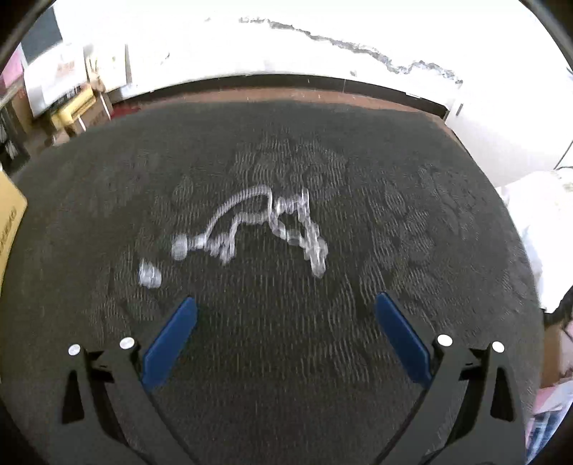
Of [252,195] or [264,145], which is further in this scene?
[264,145]

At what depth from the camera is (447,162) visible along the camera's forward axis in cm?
18.8

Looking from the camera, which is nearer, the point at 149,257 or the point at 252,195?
the point at 149,257

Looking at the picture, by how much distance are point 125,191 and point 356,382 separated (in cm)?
22.2

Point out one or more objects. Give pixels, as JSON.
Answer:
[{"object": "silver chain", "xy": [271, 222]}]

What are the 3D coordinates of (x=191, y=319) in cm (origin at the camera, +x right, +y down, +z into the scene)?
(-5.0, 4.5, 10.2)

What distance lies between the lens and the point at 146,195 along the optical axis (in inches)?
5.94

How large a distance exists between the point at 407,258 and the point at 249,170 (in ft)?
0.43

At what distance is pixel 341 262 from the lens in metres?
0.13

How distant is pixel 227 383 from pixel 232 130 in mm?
206

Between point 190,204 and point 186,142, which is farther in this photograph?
point 186,142

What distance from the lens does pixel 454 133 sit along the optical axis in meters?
1.09

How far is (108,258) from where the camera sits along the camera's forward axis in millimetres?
122

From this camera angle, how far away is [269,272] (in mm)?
123

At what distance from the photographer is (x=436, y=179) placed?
171 millimetres

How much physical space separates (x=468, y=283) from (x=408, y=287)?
0.06m

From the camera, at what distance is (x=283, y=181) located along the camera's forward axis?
0.16 m

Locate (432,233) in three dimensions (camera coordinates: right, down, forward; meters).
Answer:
(0.109, -0.001, 0.140)
